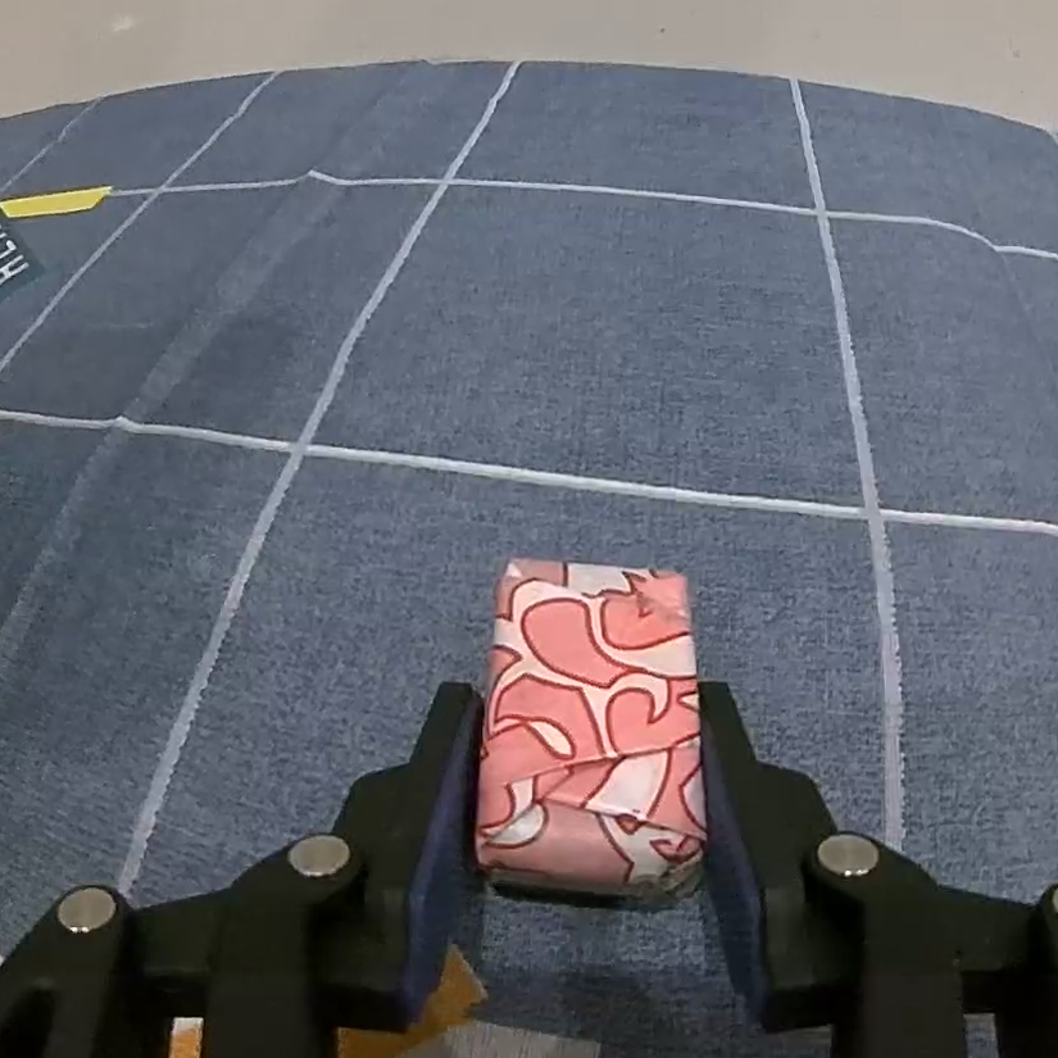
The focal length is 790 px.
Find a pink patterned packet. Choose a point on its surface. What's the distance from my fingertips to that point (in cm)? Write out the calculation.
Where the fingertips would meet: pixel (586, 713), depth ≈ 12.9 cm
Pink patterned packet: pixel (590, 735), depth ≈ 10.4 cm
Ahead = object depth - fingertip depth = 10.4 - 12.9 = -2.5 cm
Right of the fingertips ≈ 0.0 cm
Down from the fingertips ≈ -0.4 cm
Straight-line distance = sqrt(ahead^2 + right^2 + down^2) = sqrt((-2.5)^2 + 0.0^2 + (-0.4)^2) = 2.5 cm
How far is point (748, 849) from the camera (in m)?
0.079
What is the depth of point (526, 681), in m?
0.108
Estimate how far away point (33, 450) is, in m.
0.174
